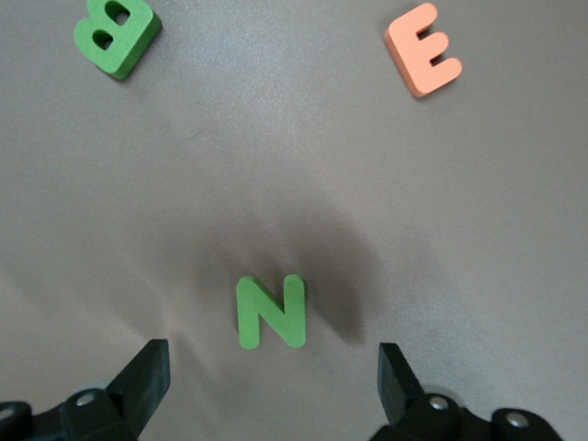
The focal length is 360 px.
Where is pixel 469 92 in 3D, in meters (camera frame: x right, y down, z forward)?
(0.073, -0.056, 0.151)

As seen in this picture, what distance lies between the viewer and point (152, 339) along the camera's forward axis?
149 millimetres

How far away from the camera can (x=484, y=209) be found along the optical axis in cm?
15.8

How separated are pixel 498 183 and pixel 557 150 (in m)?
0.029

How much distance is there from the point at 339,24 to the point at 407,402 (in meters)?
0.145

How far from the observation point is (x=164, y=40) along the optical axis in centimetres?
14.6

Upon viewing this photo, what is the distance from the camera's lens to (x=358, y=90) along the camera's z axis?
0.493ft

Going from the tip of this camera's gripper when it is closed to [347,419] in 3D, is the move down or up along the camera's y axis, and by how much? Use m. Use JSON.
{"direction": "down", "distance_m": 0.032}

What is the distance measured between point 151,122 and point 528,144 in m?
0.164

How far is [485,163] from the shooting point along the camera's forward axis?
0.509ft

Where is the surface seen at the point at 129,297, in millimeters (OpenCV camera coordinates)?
(-76, 33, 161)

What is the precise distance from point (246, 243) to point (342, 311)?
0.054 metres

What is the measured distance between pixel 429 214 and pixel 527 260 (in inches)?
2.02

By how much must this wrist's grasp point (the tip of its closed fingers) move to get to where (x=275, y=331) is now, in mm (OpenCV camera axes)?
(0, -13, 0)

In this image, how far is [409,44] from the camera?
0.462ft

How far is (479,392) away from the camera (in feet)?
0.558

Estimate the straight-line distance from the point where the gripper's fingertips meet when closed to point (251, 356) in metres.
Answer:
0.011

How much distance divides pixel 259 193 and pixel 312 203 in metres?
0.024

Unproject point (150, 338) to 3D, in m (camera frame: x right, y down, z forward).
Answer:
(-0.068, 0.053, 0.164)

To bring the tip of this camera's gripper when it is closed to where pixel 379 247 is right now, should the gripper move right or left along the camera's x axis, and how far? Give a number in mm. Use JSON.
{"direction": "right", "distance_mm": 47}

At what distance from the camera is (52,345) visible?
0.537 feet

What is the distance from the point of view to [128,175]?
0.504ft
